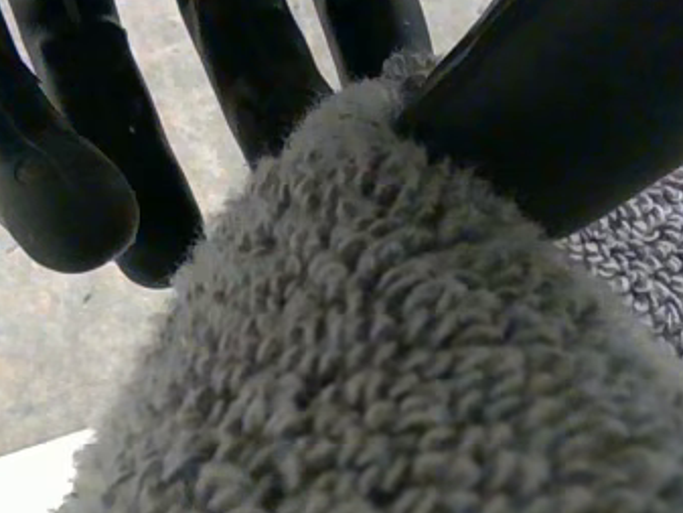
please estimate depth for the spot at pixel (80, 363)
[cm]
The depth is 60.6cm.

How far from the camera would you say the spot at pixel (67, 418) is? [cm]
60.8cm from the camera.

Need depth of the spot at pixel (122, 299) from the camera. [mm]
The camera is 611mm from the spot at pixel (122, 299).

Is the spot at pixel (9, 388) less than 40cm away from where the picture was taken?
no

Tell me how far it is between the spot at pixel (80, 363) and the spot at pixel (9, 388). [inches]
Roughly 2.2in.

